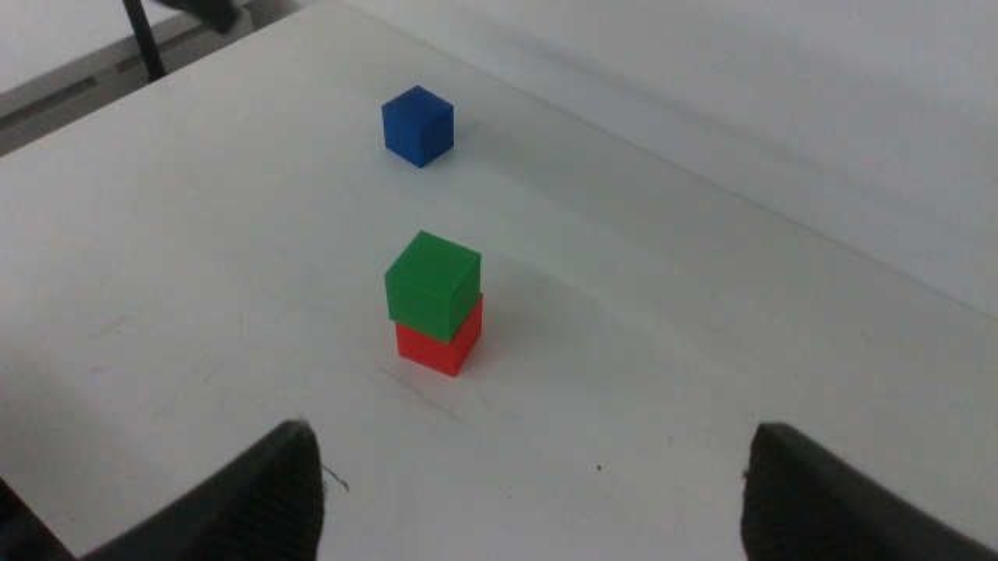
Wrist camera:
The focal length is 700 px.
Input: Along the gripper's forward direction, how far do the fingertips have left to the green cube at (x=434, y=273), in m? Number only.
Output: 0.361
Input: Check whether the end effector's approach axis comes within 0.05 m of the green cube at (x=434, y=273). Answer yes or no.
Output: No.
